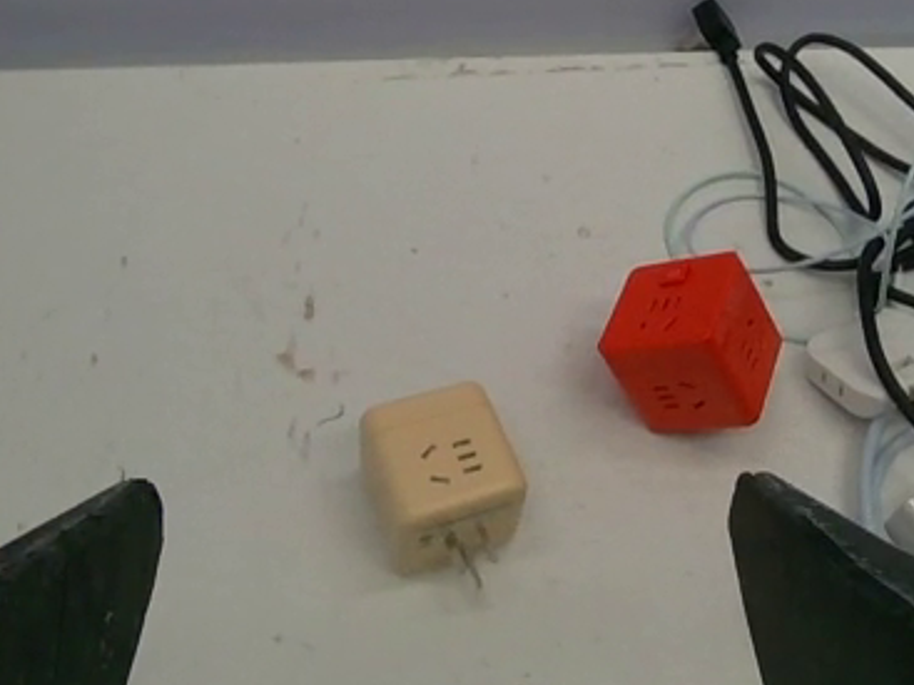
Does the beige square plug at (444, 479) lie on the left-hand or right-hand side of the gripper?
left
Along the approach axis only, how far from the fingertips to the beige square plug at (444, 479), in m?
0.131m
